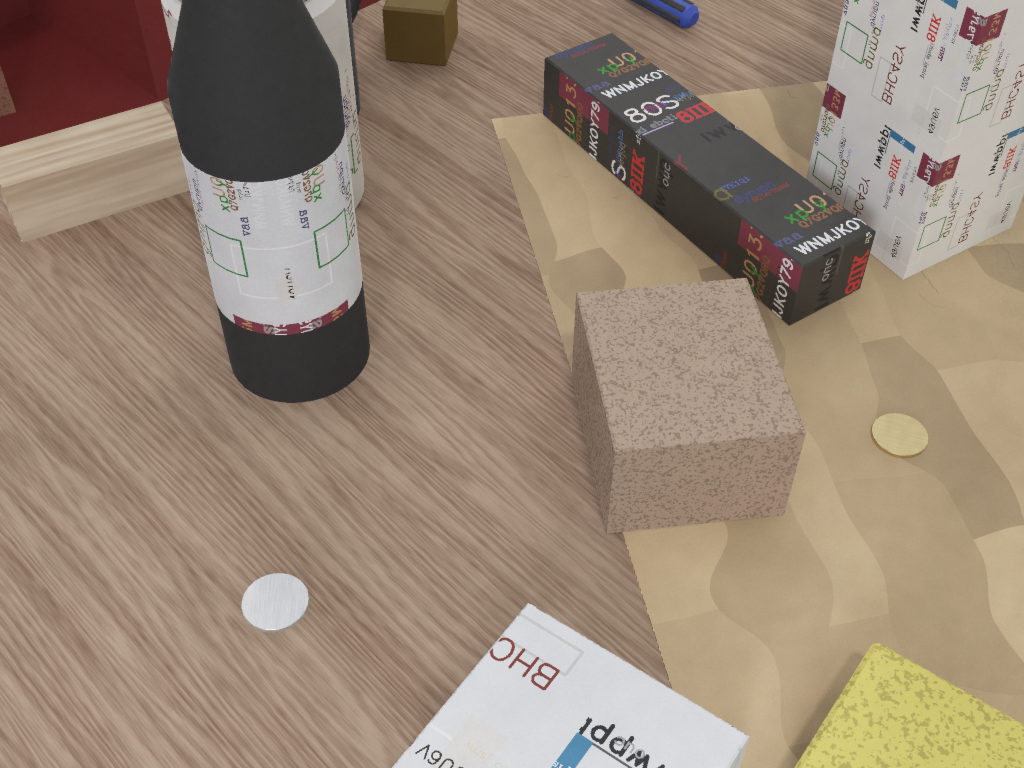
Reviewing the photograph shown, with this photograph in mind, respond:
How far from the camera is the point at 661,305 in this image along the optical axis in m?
0.489

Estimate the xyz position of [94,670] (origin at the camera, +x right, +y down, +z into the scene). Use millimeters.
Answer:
(-145, 100, 437)

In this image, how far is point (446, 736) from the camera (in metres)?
0.391

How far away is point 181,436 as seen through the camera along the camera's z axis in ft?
1.672

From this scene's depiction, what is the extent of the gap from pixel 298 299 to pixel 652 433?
0.145 meters

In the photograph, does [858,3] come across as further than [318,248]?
Yes

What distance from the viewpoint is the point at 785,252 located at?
21.00 inches

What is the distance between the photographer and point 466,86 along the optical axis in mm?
679

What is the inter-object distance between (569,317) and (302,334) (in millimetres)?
125

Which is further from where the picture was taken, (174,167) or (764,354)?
(174,167)

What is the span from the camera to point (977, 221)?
576 millimetres

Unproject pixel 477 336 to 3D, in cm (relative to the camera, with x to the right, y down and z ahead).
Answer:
(-1.5, -2.1, 54.9)

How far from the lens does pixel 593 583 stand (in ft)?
1.516

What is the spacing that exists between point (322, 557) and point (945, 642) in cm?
22.7

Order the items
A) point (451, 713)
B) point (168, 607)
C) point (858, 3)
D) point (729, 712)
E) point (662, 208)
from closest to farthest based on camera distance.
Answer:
point (451, 713), point (729, 712), point (168, 607), point (858, 3), point (662, 208)

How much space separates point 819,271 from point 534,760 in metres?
0.256

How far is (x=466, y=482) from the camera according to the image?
494 millimetres
